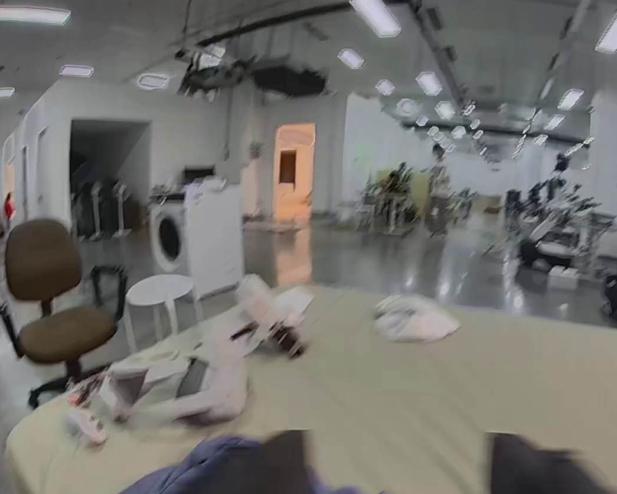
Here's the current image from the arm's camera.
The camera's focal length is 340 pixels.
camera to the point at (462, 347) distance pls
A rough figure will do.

Around 0.8m

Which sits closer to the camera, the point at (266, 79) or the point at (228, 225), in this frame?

The point at (228, 225)

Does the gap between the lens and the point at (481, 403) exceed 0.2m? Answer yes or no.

Yes

